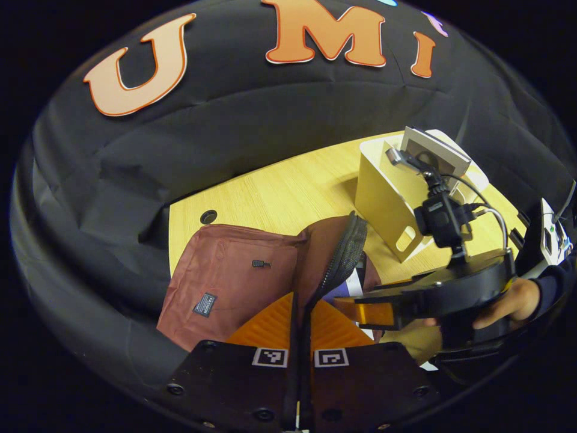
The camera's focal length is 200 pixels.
(1) distance camera the table near column 284, row 192
Options: 176.8 cm | 30.9 cm | 55.3 cm | 98.9 cm
Solution: 55.3 cm
(2) From the camera's point of view, is the shelf near column 387, row 198 more than 16 cm away?
Options: Yes | No
Solution: Yes
(3) The spot at pixel column 332, row 110 is how far from the camera?
Options: 93.7 cm | 174.0 cm | 50.4 cm | 323.1 cm
Solution: 50.4 cm
(4) Need the closer of the bag near column 224, row 282 and the spot at pixel column 281, row 307 to the camera.
Options: the bag near column 224, row 282 | the spot at pixel column 281, row 307
Solution: the spot at pixel column 281, row 307
(5) What's the depth of the spot at pixel column 198, row 165 in this frame?
Options: 50.7 cm | 26.0 cm
Solution: 50.7 cm
(6) Need depth of the spot at pixel column 401, row 100 from the camera.
Options: 95.9 cm | 367.0 cm | 49.0 cm | 187.6 cm
Solution: 49.0 cm
